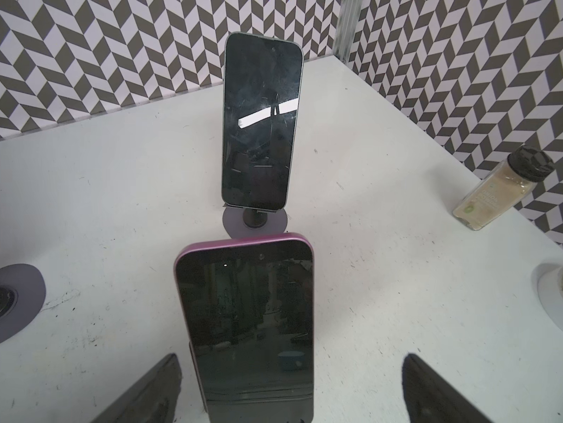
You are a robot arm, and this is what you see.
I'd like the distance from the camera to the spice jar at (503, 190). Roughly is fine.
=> 28 centimeters
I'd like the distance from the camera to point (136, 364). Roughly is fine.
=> 22 centimeters
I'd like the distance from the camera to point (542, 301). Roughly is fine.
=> 28 centimeters
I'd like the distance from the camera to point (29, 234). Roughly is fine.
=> 29 centimeters
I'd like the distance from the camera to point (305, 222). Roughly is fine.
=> 33 centimeters
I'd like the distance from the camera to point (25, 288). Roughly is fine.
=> 26 centimeters
